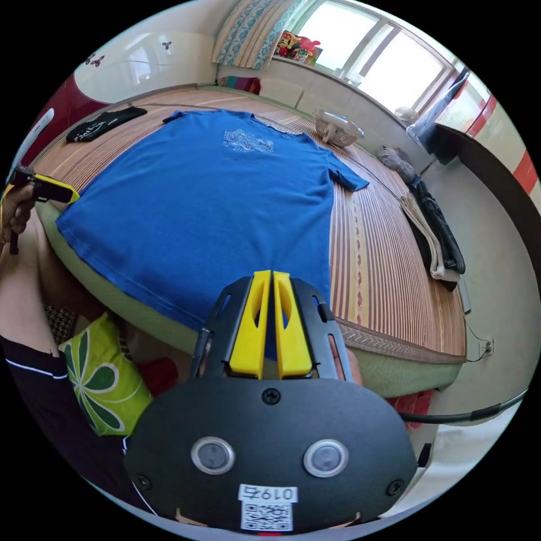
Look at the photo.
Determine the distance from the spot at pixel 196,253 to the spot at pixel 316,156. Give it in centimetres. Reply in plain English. The 3D distance between the spot at pixel 196,253 and the spot at pixel 316,156 comes to 65.2 centimetres.
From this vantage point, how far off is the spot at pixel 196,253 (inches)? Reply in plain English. The distance from the camera to the spot at pixel 196,253 is 9.9 inches.
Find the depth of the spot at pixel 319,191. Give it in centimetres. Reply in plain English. The depth of the spot at pixel 319,191 is 42.3 centimetres.
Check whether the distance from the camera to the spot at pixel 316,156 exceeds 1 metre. No.
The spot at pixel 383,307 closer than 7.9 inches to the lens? No.
